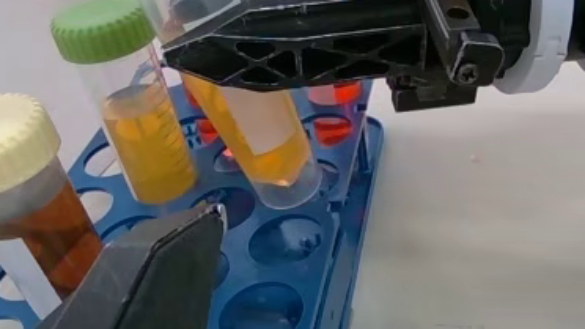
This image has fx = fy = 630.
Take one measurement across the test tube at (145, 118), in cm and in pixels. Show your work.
Real span ≈ 7.9 cm
Edges: (86, 2), (184, 192)
Apparent span = √((184 - 86)² + (192 - 2)²) = 214 px
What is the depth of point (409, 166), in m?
0.347
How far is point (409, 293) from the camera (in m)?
0.278
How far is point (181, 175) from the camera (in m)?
0.251
